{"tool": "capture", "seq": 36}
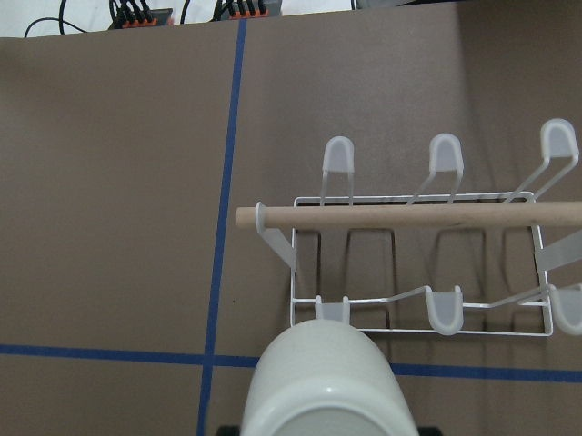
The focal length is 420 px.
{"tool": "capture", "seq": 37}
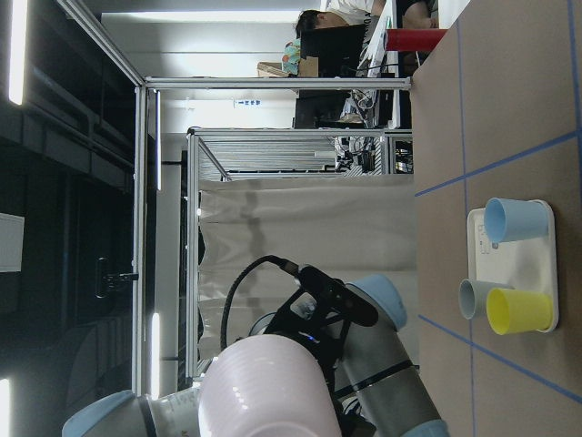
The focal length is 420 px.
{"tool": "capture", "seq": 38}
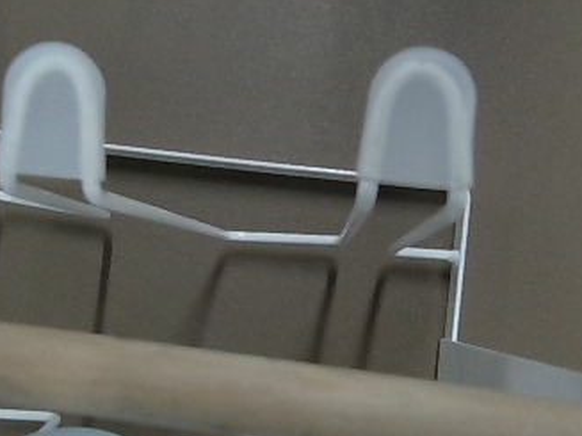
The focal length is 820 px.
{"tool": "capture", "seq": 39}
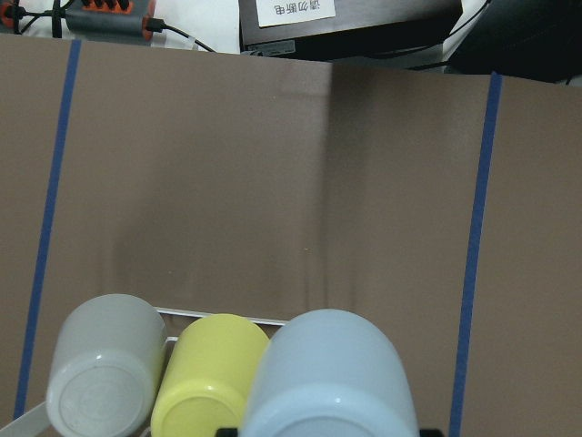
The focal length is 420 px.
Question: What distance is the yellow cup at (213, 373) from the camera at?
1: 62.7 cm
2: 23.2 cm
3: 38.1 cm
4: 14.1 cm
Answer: 2

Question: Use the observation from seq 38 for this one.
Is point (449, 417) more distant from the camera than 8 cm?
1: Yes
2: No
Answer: 1

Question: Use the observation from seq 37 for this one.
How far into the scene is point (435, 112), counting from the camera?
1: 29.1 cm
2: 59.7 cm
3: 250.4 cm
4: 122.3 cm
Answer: 4

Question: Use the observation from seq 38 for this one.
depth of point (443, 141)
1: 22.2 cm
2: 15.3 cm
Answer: 2

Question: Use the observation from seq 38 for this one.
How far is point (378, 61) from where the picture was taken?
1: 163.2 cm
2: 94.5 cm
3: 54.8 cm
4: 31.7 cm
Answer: 4

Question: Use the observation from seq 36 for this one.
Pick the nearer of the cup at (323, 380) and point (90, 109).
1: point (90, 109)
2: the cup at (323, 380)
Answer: 2

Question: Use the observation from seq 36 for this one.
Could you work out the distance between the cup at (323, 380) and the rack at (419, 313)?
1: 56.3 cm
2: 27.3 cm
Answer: 2

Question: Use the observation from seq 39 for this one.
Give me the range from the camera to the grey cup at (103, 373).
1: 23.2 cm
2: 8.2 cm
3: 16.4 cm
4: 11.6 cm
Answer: 1

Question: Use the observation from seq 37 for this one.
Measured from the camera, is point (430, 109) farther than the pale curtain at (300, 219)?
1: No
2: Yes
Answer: 1

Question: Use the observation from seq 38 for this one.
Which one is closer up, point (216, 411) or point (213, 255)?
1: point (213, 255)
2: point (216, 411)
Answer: 2

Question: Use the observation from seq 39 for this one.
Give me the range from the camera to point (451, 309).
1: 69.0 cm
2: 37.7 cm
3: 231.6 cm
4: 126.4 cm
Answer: 2

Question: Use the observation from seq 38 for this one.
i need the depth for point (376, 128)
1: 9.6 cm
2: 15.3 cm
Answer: 2

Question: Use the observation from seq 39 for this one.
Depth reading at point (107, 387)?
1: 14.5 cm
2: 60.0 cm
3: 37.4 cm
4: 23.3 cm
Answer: 4

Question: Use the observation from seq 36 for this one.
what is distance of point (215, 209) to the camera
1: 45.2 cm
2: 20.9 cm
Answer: 1

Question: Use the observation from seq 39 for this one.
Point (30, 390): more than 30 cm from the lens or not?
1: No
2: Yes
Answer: 2

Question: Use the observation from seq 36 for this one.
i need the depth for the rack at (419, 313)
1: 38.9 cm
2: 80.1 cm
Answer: 1

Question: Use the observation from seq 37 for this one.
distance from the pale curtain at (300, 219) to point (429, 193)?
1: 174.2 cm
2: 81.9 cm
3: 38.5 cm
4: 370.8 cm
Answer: 2

